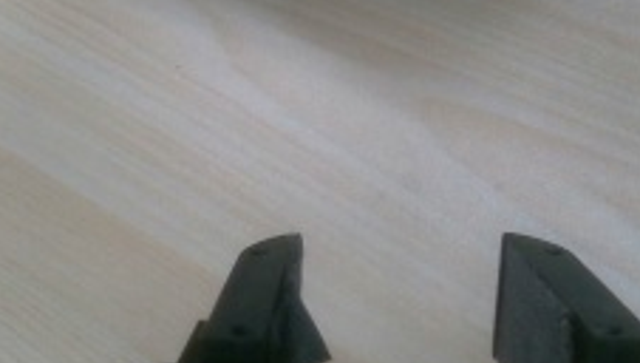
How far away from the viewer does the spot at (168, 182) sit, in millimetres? About 173 millimetres
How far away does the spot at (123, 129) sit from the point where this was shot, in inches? About 7.2 inches
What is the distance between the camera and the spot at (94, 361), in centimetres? About 16.3 centimetres
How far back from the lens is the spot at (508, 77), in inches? About 6.1 inches
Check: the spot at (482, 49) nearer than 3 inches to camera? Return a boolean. False
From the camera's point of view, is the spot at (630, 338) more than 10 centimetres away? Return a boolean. False
